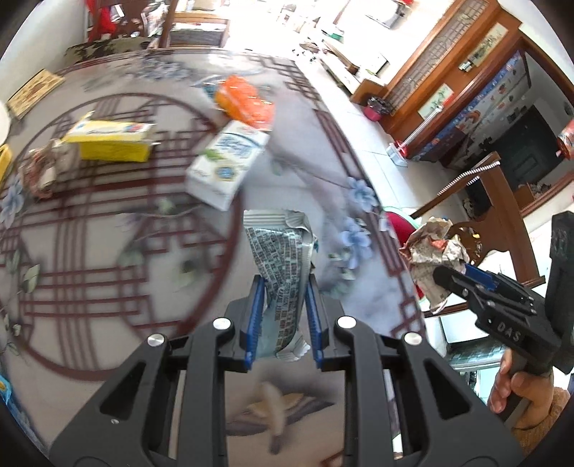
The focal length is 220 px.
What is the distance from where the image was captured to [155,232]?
0.205 meters

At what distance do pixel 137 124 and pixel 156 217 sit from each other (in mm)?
112

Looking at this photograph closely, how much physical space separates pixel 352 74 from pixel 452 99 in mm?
1269

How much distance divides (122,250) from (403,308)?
0.369 meters

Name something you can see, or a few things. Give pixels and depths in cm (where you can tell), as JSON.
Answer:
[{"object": "blue-and-white printed wrapper", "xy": [281, 262], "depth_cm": 10.4}, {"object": "white carton", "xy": [225, 162], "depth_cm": 22.7}, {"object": "patterned table", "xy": [107, 252], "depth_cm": 17.4}, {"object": "crumpled wrapper", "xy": [46, 169]}, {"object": "yellow box", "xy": [111, 140], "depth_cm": 17.0}, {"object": "orange packet", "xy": [247, 99], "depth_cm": 27.8}]

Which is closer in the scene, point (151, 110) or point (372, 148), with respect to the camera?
point (151, 110)

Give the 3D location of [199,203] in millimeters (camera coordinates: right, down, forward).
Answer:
(-99, -25, 239)

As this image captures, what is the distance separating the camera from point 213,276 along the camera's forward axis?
8.29 inches

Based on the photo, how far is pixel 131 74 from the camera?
29.2 centimetres

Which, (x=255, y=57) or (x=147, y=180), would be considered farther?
(x=255, y=57)

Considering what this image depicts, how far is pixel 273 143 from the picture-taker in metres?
0.324

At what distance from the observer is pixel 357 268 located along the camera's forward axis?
278 millimetres

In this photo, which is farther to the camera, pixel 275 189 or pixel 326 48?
pixel 326 48

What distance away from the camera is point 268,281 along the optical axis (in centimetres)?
10.7

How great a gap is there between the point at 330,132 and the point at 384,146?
1977mm

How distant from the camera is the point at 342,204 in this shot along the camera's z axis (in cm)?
31.9

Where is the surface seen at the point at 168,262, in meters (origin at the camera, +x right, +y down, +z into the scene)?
(-0.118, 0.037, 0.199)

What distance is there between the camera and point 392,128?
2141mm
